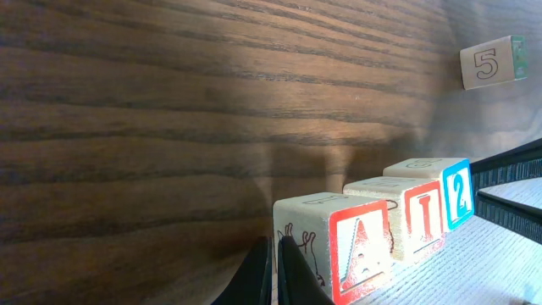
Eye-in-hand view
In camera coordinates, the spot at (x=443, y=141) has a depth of 0.19 metres.
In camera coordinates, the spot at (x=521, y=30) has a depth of 0.29 metres.
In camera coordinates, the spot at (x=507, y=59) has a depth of 0.18 metres.
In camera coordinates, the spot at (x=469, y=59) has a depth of 0.20 metres.
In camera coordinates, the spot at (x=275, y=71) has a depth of 0.11 metres.
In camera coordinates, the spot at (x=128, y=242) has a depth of 0.08 metres.
